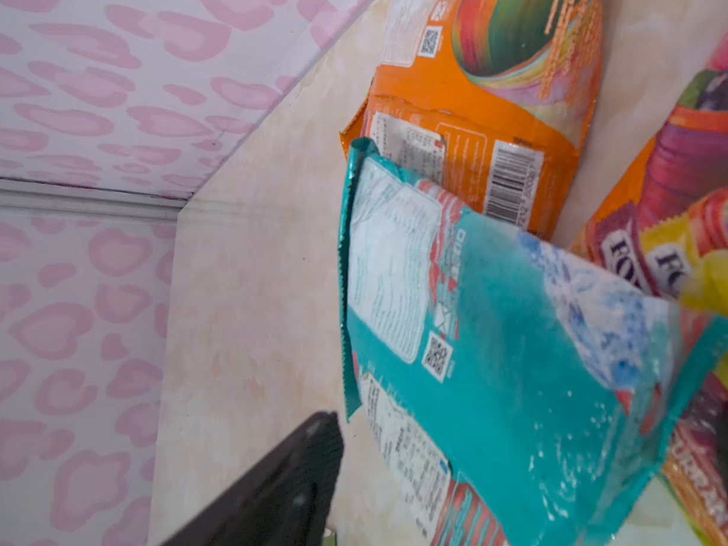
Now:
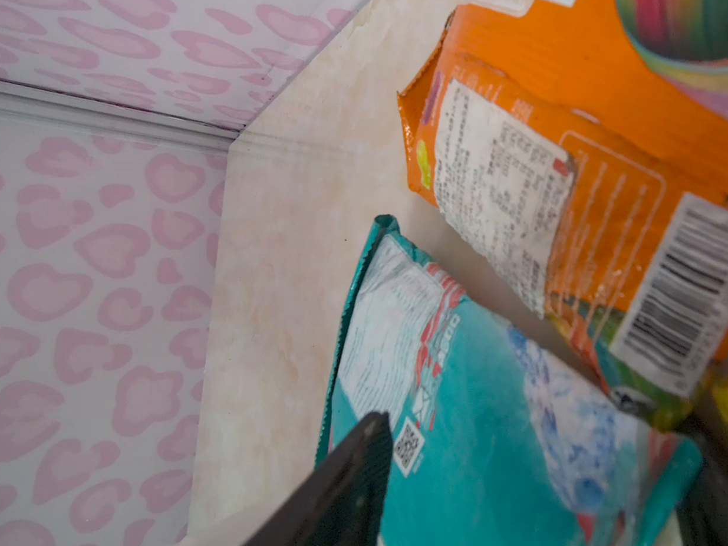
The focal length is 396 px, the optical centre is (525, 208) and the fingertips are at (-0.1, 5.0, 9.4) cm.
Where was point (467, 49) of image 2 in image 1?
[383, 91]
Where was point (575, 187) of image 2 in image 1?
[447, 153]
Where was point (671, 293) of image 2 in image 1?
[499, 196]
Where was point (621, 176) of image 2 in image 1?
[466, 139]
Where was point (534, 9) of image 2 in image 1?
[416, 61]
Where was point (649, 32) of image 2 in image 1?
[470, 65]
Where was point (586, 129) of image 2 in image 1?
[447, 119]
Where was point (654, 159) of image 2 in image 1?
[479, 126]
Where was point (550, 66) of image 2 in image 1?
[426, 90]
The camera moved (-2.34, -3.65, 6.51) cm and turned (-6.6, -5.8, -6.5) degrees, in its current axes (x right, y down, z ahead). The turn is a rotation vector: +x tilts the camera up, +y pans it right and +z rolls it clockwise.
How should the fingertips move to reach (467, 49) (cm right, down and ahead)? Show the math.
In image 1: (383, 91)
Lens distortion: small
With the camera's turn undone = (383, 91) rotated by (6.6, 5.8, 6.5) degrees = (438, 30)
Shift in x = 438 - 467 = -29 px
Pixels from centre = 438 - 525 = -87 px
Depth = (focal length × move right - pixels from centre × move ahead) / shift = (396 × (-2.34) - (-87) × 6.51) / (-29) = (-926.64 - (-566.37)) / (-29) = -360.27 / (-29) = 12.4 cm
Right of the camera ≈ -1.8 cm
Down from the camera ≈ -4.7 cm
Offset = (right, down, depth) - fingertips = (-1.8, -4.7, 12.4) - (-0.1, 5.0, 9.4) = (-1.7, -9.7, 3.0) cm
Between the fingers? no
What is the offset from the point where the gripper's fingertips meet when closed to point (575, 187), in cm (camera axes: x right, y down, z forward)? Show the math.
In image 1: (447, 153)
Lens distortion: small
With the camera's turn undone = (447, 153) rotated by (6.6, 5.8, 6.5) degrees = (496, 100)
Shift in y = 100 - 187 = -87 px
Pixels from centre = 100 - 208 = -108 px
Depth = (focal length × move down - pixels from centre × move ahead) / shift = (396 × (-3.65) - (-108) × 6.51) / (-87) = (-1445.4 - (-703.08)) / (-87) = -742.32 / (-87) = 8.5 cm
Right of the camera = (x - centre x) × depth / focal length = (575 - 525) × 8.5 / 396 = 1.1 cm
Down from the camera = (y - centre y) × depth / focal length = (187 - 208) × 8.5 / 396 = -0.5 cm
Offset = (right, down, depth) - fingertips = (1.1, -0.5, 8.5) - (-0.1, 5.0, 9.4) = (1.2, -5.5, -0.9) cm
Between the fingers? no
